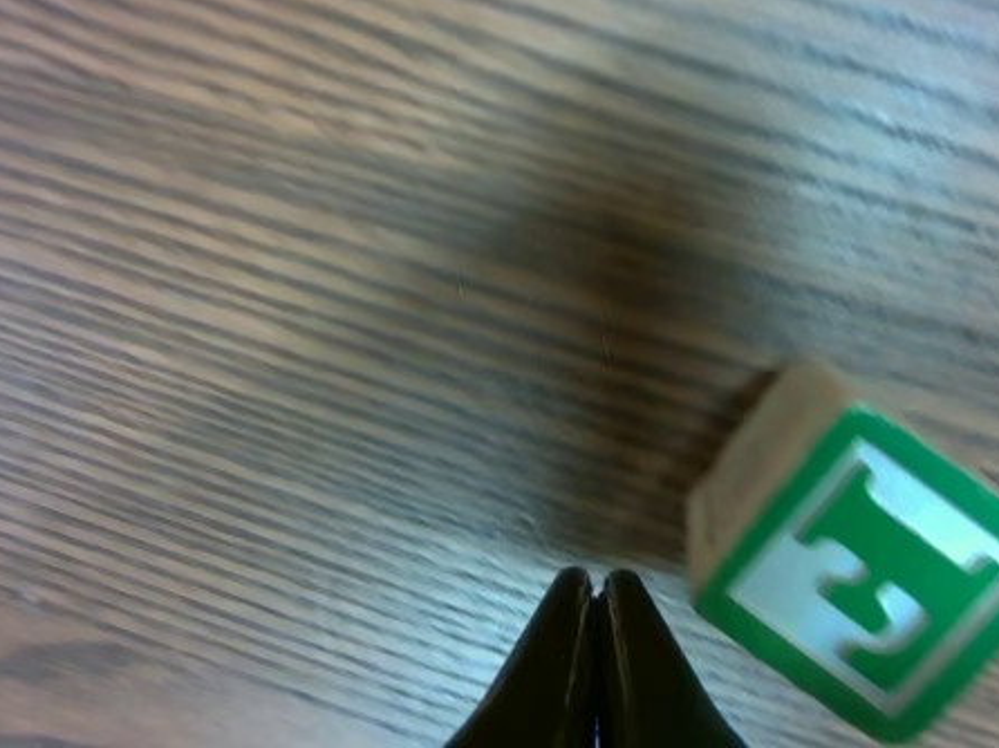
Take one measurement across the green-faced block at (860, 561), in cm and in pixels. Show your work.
Physical size ≈ 2.9 cm
Edge pixels: (780, 671), (940, 455)
Apparent size = √((940 − 780)² + (671 − 455)²) = 269 px
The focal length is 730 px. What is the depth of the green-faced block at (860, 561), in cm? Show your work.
Distance = focal length × physical size ÷ apparent size = 730 × 2.9 ÷ 269 = 7.9 cm
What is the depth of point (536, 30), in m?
0.100
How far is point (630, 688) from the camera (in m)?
0.063
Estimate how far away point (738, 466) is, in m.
0.095
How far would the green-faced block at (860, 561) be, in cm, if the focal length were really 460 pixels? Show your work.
Distance = focal length × physical size ÷ apparent size = 460 × 2.9 ÷ 269 = 5.0 cm
